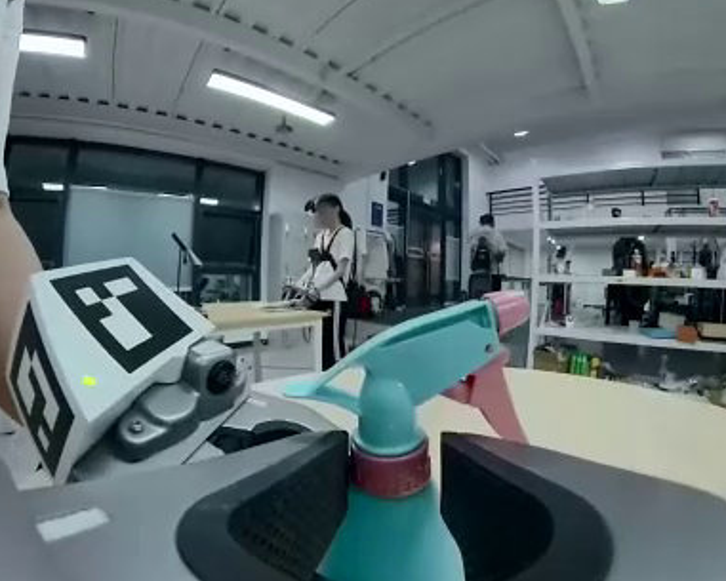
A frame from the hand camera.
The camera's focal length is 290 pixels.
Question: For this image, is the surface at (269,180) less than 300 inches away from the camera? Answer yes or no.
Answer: Yes.

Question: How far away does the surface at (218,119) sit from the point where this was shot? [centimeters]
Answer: It's 303.4 centimeters away.

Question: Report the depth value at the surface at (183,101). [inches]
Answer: Looks like 102.8 inches.

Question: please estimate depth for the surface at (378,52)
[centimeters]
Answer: I'd estimate 198.5 centimeters.

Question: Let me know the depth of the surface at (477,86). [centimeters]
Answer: Its depth is about 228.0 centimeters.

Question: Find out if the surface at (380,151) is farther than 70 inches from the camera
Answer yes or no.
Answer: Yes.

